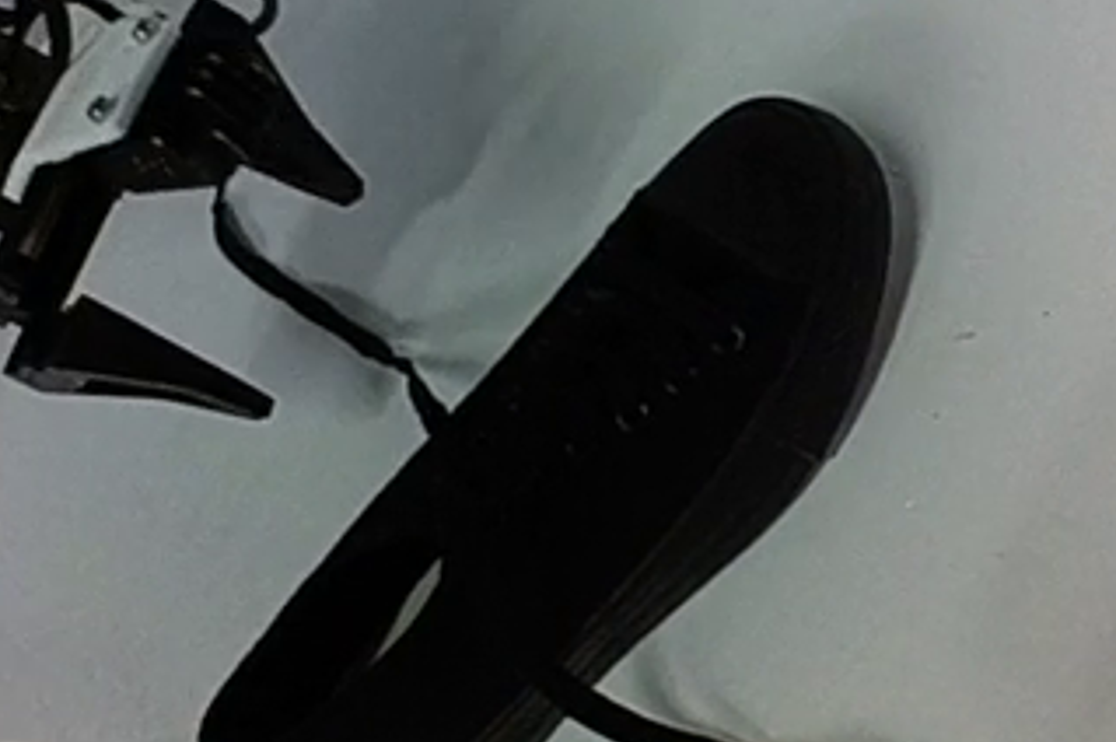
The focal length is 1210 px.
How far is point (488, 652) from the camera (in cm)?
30.8
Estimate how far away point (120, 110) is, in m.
0.29
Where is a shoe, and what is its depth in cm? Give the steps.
Pixel: (676, 390)
Endpoints: (473, 396), (695, 588)
Size in the image = sqrt((695 - 473)**2 + (588 - 396)**2) = 294 px
True size ~ 8.1 cm
Depth = focal length * true size / size in the image = 1210 * 8.1 / 294 = 33.3 cm
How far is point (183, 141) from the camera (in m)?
0.29
